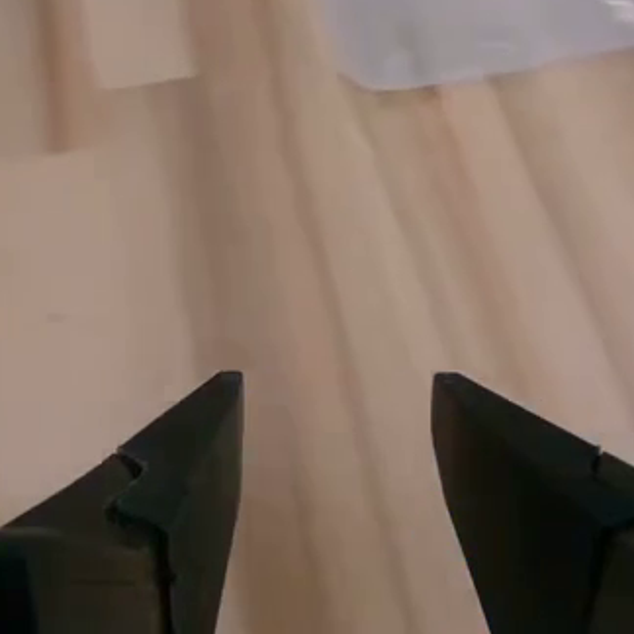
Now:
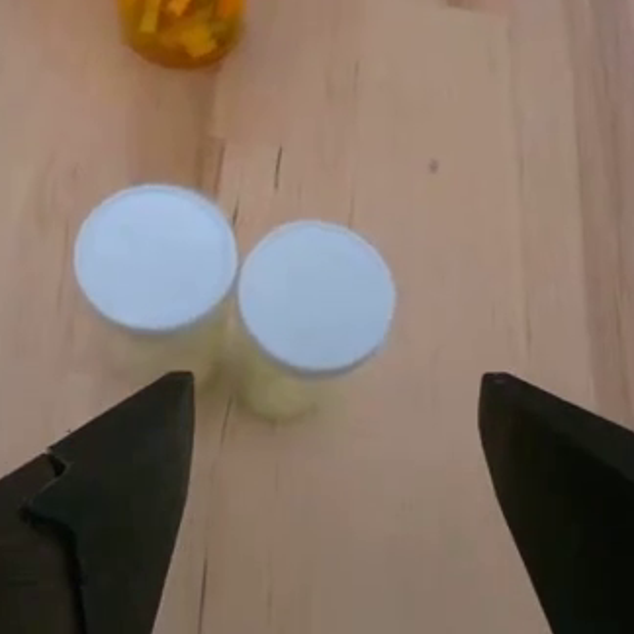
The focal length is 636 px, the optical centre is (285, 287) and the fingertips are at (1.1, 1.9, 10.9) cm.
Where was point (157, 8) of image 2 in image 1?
out of view
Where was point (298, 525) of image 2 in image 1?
out of view
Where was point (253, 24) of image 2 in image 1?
out of view
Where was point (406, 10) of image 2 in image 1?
[13, 172]
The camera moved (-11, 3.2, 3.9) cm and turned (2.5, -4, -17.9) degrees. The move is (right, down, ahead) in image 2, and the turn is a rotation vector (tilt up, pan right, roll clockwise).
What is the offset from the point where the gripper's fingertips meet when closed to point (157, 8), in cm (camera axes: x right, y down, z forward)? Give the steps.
In image 1: out of view, so can't triangulate
Depth by eye ≈ 17.4 cm
Right of the camera = (x − centre x) × depth ÷ focal length = (157 − 285) × 17.4 ÷ 636 = -3.5 cm
Down from the camera = (y − centre y) × depth ÷ focal length = (8 − 287) × 17.4 ÷ 636 = -7.6 cm
From the fingertips = (right, down, depth) − fingertips = (-3.5, -7.6, 17.4) − (1.1, 1.9, 10.9) = (-4.6, -9.5, 6.5) cm
Between the fingers? no
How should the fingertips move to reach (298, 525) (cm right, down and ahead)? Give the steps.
In image 1: out of view, so can't triangulate
Depth by eye ≈ 14.9 cm
Right of the camera = (x − centre x) × depth ÷ focal length = (298 − 285) × 14.9 ÷ 636 = 0.3 cm
Down from the camera = (y − centre y) × depth ÷ focal length = (525 − 287) × 14.9 ÷ 636 = 5.6 cm
From the fingertips = (right, down, depth) − fingertips = (0.3, 5.6, 14.9) − (1.1, 1.9, 10.9) = (-0.8, 3.7, 4.0) cm
Between the fingers? no
